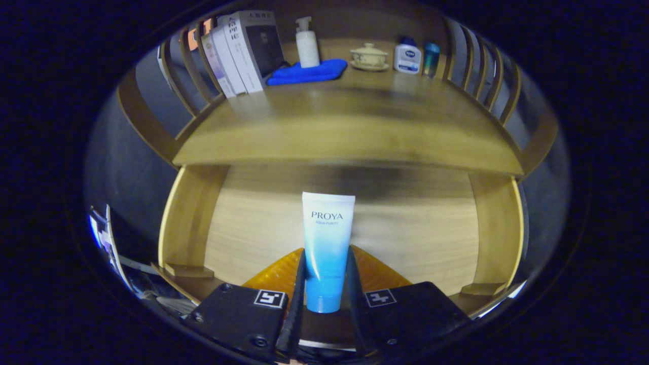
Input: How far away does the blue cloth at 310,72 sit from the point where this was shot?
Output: about 19.7 cm
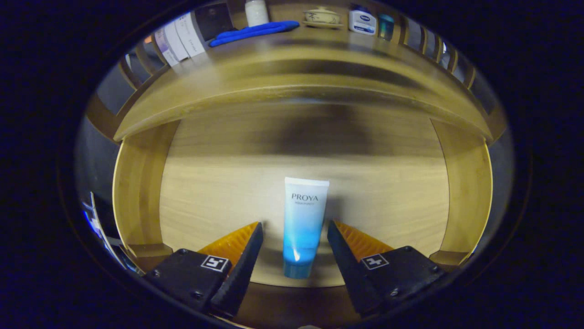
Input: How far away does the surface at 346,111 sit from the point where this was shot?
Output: about 19.3 cm
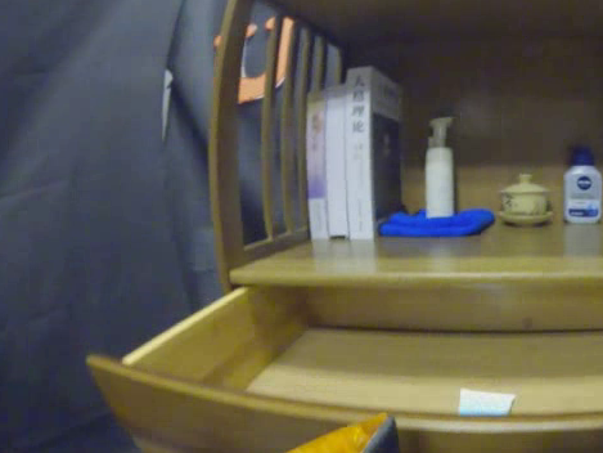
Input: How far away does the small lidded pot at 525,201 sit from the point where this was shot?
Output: about 53.0 cm
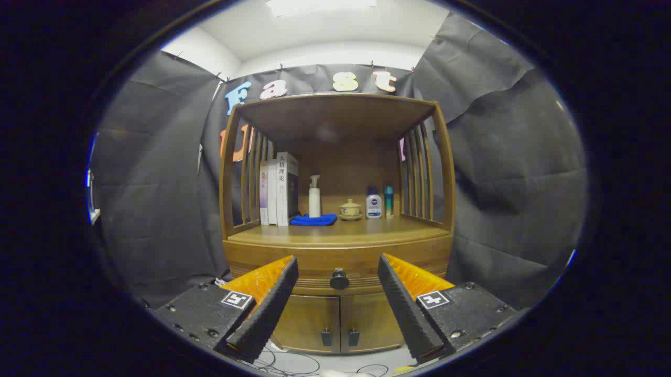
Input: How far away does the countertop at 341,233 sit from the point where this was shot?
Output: about 42.5 cm
